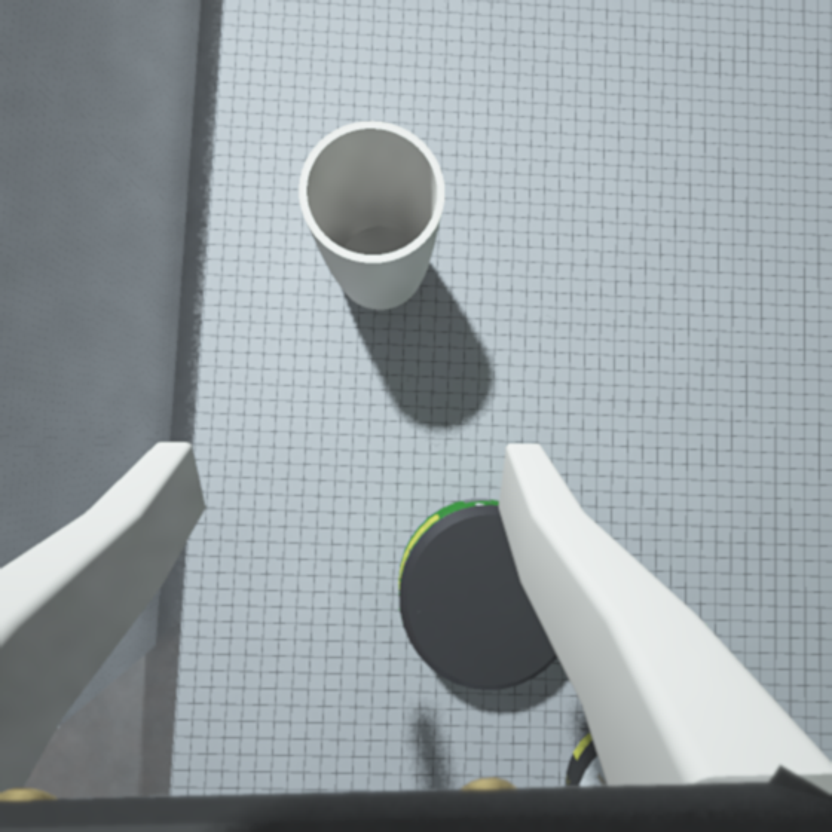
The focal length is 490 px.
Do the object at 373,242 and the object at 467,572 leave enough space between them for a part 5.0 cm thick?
Yes
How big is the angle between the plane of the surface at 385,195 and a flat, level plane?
87°
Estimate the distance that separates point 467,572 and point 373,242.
17.6 cm
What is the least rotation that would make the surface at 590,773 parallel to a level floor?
90°
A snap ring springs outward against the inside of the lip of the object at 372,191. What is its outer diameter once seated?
5.0 cm
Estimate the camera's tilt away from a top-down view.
4°
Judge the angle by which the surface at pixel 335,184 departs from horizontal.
89°
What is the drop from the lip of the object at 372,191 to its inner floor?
7.8 cm
